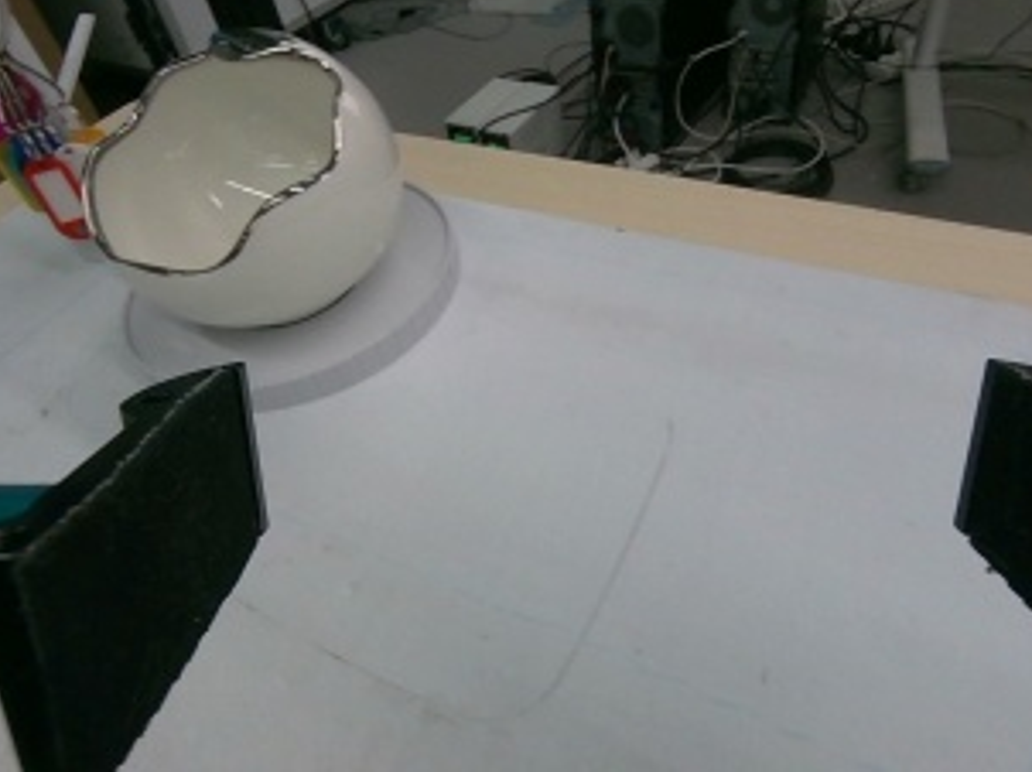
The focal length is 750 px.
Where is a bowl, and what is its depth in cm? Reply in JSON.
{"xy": [237, 186], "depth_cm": 37.0}
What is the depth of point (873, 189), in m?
1.424
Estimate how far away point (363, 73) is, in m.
2.125
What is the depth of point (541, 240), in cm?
38.2
